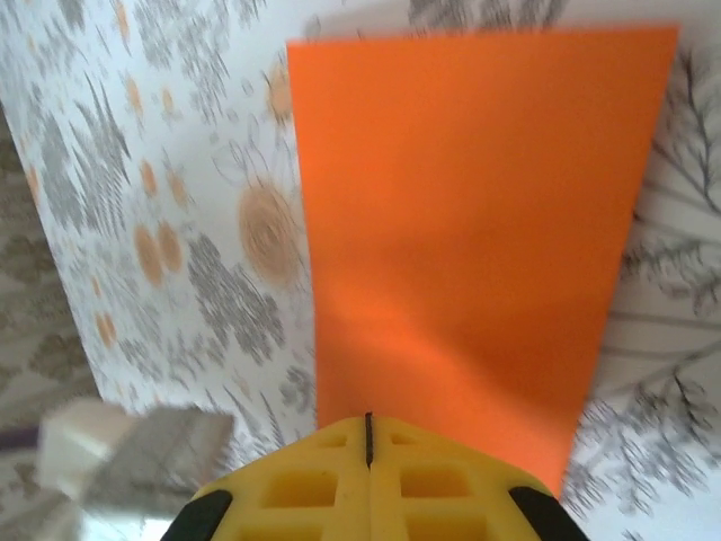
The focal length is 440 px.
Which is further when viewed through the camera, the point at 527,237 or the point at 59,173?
the point at 59,173

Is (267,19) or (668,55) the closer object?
(668,55)

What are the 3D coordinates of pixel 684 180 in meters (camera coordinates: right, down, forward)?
(0.054, -0.015, 0.073)

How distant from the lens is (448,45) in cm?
9.2

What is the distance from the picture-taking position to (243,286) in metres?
0.20

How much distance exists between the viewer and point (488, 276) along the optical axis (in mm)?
99

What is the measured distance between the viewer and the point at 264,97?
5.87 inches

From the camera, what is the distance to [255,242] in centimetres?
17.8

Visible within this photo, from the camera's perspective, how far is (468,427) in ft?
0.38

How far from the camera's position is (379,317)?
126 millimetres

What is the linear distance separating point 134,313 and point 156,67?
203 mm

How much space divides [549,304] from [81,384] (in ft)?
2.31

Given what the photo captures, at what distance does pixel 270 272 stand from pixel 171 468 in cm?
8.8

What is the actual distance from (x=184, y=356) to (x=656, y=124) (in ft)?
0.91

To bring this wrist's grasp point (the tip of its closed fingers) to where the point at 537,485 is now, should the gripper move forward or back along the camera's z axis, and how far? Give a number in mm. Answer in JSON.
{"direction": "back", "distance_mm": 31}

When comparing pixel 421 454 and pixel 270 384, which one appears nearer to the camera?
pixel 421 454

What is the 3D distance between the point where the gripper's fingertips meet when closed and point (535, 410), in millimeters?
39

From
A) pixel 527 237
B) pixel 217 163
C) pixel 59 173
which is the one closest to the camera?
pixel 527 237

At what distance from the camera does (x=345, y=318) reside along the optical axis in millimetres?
138

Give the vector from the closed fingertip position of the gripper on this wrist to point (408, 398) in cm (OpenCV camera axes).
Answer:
(1.2, 0.2, 3.5)

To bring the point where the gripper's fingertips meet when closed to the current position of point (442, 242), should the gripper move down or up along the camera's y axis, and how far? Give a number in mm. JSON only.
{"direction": "up", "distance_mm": 42}

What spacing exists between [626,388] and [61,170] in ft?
1.49

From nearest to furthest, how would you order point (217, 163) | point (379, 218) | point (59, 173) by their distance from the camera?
1. point (379, 218)
2. point (217, 163)
3. point (59, 173)

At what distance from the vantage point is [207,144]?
18.6cm

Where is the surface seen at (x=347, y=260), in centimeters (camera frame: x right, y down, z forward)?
(-0.5, -0.3, 13.0)

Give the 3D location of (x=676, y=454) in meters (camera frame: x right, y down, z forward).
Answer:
(0.061, 0.036, 0.085)

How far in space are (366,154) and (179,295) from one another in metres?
0.18
